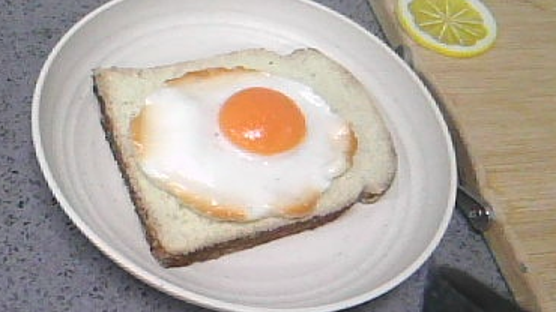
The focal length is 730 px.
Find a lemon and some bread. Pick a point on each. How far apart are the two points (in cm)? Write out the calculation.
Lemon: at (442, 15), depth ≈ 42.9 cm
Bread: at (185, 236), depth ≈ 30.8 cm
Offset across the image ≈ 18.7 cm
Depth offset = 42.9 − 30.8 = 12.1 cm
Straight-line distance = √(offset across the image² + depth offset²) = √(18.7² + 12.1²) = 22.3 cm
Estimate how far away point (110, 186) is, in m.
0.34
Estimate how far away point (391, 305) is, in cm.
32.4
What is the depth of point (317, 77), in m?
0.38
